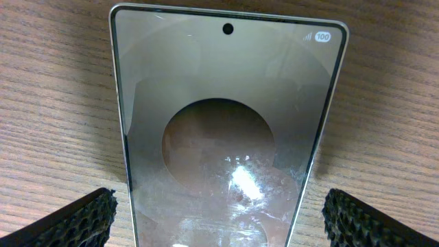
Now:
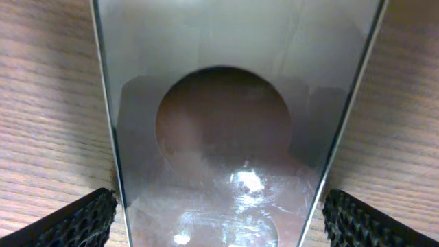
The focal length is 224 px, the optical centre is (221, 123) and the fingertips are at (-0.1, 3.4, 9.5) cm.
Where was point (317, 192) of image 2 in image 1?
[299, 200]
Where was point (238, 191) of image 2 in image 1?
[231, 200]
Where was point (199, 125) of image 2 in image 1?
[199, 143]
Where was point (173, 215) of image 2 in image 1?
[175, 221]
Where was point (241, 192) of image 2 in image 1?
[234, 201]
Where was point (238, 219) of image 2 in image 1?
[232, 224]
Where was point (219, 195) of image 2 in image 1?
[215, 203]
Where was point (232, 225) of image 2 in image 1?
[227, 230]
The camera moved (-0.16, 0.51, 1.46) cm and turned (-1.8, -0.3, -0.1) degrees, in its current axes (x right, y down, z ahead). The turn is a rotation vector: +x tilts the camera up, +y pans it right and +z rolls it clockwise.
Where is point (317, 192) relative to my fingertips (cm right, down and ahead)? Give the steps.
In image 1: (299, 200)
Lens distortion: small
Without the rotation = (299, 200) rotated by (1.8, 0.3, 0.1) degrees = (299, 192)
Shift in x = 299 − 317 = -18 px
Pixels from centre = 299 − 221 = 78 px
Depth = (focal length × move right − pixels from centre × move ahead) / shift = (224 × (-0.16) − 78 × 1.46) / (-18) = (-35.84 − 113.88) / (-18) = -149.72 / (-18) = 8.3 cm
Right of the camera = (x − centre x) × depth / focal length = (317 − 221) × 8.3 / 224 = 3.6 cm
Down from the camera = (y − centre y) × depth / focal length = (192 − 123) × 8.3 / 224 = 2.6 cm
Offset = (right, down, depth) − fingertips = (3.6, 2.6, 8.3) − (-0.1, 3.4, 9.5) = (3.7, -0.8, -1.2) cm
Between the fingers? maybe
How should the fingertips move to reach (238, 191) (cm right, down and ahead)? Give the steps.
In image 1: (231, 200)
Lens distortion: small
Without the rotation = (231, 200) rotated by (1.8, 0.3, 0.1) degrees = (232, 192)
Shift in x = 232 − 238 = -6 px, too small to triangulate
Depth ≈ 8.8 cm
Right of the camera = (x − centre x) × depth / focal length = (238 − 221) × 8.8 / 224 = 0.7 cm
Down from the camera = (y − centre y) × depth / focal length = (191 − 123) × 8.8 / 224 = 2.7 cm
Offset = (right, down, depth) − fingertips = (0.7, 2.7, 8.8) − (-0.1, 3.4, 9.5) = (0.8, -0.7, -0.7) cm
Between the fingers? yes
